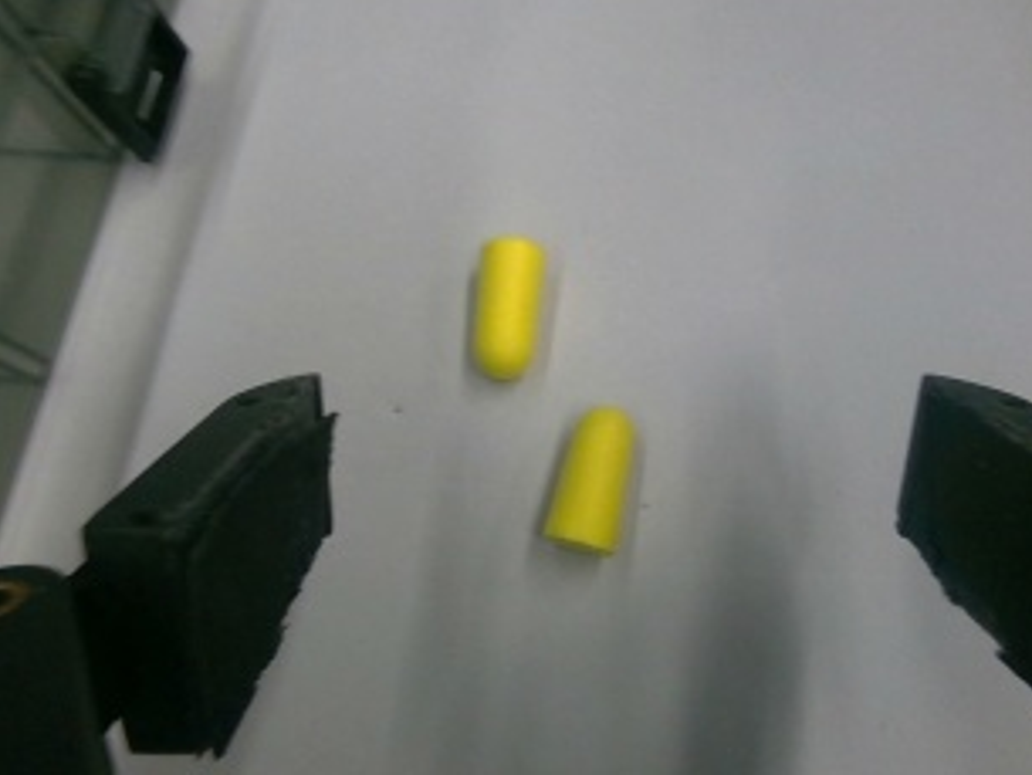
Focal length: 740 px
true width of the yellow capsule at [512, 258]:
1.1 cm
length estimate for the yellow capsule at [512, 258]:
2.5 cm
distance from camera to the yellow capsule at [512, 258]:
13.3 cm
